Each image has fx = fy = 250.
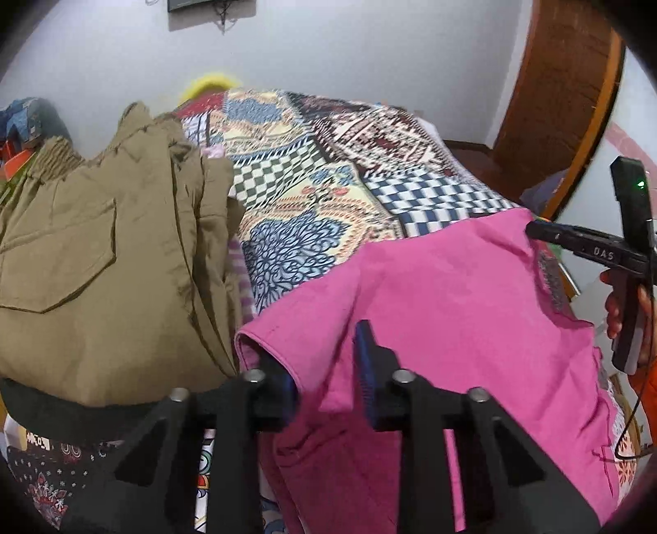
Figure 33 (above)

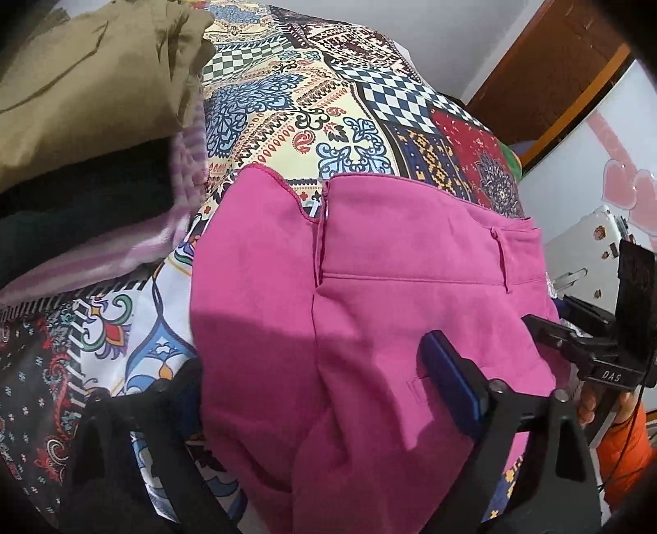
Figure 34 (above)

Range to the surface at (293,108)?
Roughly 14.5 centimetres
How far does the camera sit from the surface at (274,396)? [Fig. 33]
Roughly 7.5 centimetres
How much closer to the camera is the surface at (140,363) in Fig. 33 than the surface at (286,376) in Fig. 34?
3.0 centimetres
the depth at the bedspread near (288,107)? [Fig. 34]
Roughly 14.4 centimetres
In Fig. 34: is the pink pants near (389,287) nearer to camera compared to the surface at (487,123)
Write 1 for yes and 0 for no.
1
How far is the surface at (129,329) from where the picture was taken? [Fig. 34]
Roughly 11.8 centimetres
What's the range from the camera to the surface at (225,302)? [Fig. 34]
Roughly 10.1 centimetres
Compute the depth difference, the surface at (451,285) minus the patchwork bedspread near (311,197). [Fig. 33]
Roughly -8.8 centimetres
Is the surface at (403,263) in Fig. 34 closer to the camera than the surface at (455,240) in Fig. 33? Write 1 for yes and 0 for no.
1
